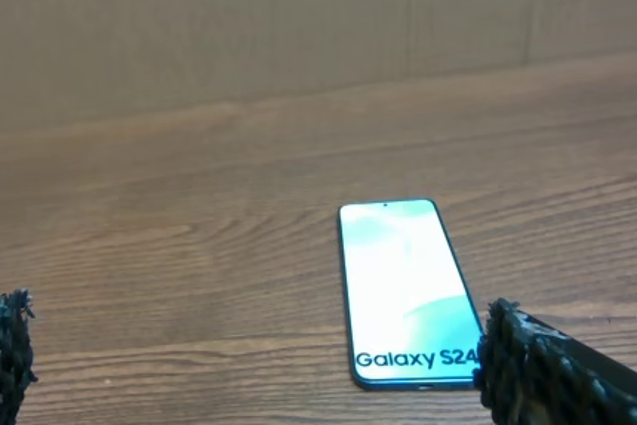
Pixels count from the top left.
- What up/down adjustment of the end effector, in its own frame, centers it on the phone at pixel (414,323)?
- down: 0.138 m
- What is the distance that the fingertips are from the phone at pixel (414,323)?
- 0.216 m
